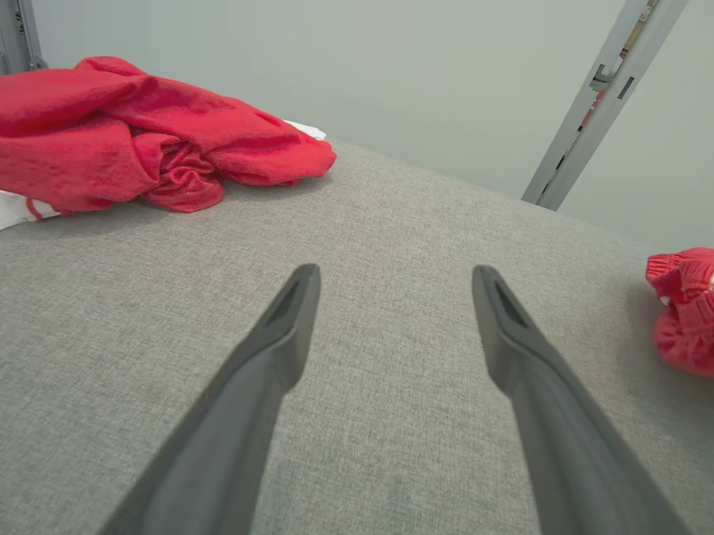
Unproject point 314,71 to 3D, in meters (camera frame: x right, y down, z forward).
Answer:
(-0.072, -0.339, 0.647)

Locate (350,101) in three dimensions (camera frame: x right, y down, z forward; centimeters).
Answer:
(-1.1, -29.5, 66.4)

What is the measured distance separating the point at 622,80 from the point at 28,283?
0.751 metres

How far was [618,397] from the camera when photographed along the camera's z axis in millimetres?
211

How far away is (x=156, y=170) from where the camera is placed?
9.16 inches

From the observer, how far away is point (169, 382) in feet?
0.577

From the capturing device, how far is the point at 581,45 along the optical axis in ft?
1.752

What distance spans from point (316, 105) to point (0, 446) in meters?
0.648

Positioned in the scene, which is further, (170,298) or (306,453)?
(170,298)

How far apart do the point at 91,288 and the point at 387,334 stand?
0.522 ft

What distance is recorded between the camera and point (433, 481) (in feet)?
0.538

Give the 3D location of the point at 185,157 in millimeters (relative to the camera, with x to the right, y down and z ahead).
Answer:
(-111, -72, 249)

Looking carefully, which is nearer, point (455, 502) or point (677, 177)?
point (455, 502)

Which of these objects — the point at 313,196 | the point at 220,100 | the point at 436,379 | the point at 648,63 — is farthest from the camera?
the point at 648,63

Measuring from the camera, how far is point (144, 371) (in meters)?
0.178

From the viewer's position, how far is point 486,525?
155mm

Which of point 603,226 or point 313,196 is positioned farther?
point 603,226

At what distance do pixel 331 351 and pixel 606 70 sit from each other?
642mm

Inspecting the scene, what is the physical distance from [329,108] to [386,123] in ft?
0.353

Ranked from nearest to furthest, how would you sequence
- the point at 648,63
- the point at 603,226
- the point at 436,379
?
the point at 436,379, the point at 648,63, the point at 603,226

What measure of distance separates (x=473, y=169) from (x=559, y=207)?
0.611 ft

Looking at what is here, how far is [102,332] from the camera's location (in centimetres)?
18.7

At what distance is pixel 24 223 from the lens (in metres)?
0.233
